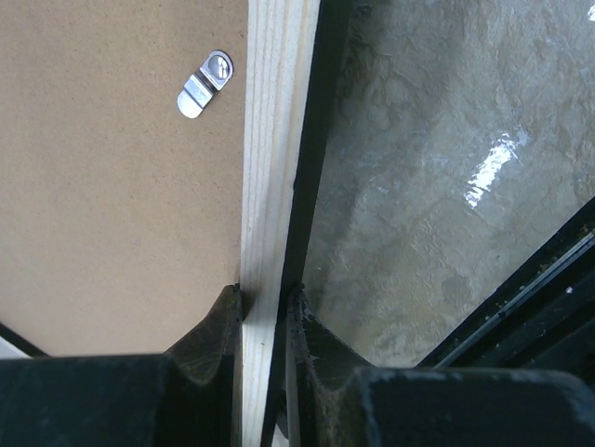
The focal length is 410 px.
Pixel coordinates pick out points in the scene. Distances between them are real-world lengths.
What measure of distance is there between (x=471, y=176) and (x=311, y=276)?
0.095 metres

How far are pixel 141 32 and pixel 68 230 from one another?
0.489 ft

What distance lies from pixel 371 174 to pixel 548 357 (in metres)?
0.126

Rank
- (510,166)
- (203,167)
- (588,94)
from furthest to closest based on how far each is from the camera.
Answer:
1. (203,167)
2. (510,166)
3. (588,94)

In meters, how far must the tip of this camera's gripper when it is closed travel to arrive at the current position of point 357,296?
0.079

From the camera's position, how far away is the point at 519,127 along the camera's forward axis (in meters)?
0.140

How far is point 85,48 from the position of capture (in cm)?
16.0

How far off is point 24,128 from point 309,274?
166mm

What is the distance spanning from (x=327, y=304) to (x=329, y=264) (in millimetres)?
31

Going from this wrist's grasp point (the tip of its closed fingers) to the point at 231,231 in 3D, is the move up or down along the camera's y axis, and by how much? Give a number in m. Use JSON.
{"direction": "up", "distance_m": 0.024}

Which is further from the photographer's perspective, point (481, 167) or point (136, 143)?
point (136, 143)

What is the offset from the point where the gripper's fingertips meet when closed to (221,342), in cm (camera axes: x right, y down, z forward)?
(-0.6, -0.1, -5.7)

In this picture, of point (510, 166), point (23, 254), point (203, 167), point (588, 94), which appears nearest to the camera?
point (588, 94)

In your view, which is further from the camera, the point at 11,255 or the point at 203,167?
the point at 11,255

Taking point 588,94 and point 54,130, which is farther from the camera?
point 54,130

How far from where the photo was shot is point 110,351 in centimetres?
33.9

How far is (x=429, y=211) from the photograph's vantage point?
170 millimetres

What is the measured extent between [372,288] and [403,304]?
0.018 meters

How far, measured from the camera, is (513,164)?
0.148 m

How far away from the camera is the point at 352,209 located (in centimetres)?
18.1

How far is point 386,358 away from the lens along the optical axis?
236 mm

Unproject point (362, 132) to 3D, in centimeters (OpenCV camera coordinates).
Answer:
(2.5, -3.5, 15.8)

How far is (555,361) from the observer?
0.197 meters

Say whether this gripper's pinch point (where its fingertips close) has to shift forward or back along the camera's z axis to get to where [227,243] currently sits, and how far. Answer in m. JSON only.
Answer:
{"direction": "forward", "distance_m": 0.058}

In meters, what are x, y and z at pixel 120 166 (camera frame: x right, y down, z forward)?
(-0.088, -0.028, 0.195)

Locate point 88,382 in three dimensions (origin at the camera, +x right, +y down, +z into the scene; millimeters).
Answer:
(-17, 13, 31)

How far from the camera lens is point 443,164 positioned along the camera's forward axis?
156mm
